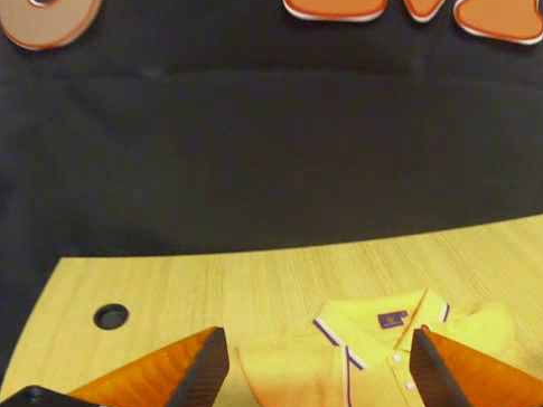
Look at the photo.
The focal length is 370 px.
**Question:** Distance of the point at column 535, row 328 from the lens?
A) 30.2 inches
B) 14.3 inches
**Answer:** B

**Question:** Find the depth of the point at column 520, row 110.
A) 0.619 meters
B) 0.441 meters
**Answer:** B

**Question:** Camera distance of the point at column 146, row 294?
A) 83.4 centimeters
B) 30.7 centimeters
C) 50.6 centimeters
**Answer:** C

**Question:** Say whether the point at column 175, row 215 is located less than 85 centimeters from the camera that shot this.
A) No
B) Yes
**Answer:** B

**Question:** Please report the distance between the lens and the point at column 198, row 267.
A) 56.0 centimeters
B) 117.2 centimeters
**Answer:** A

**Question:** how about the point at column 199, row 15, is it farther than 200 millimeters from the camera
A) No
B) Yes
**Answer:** B

